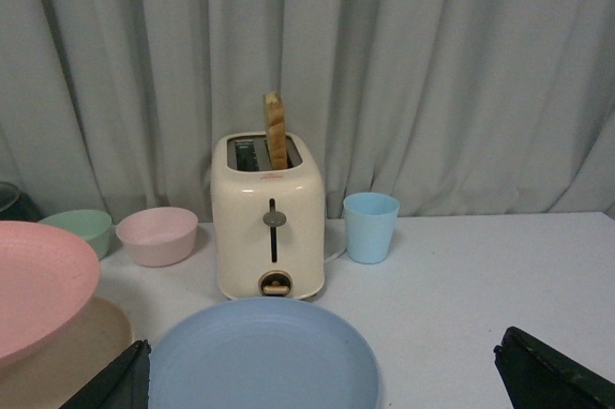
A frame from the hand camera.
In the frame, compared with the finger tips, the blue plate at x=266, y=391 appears lower.
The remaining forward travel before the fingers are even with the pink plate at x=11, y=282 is 26.3 cm.
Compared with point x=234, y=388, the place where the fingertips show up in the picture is higher.
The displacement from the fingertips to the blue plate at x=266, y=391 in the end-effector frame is 1.5 cm left, 25.7 cm down and 21.1 cm forward.
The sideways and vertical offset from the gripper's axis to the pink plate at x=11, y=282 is 26.3 cm left and 16.6 cm down.
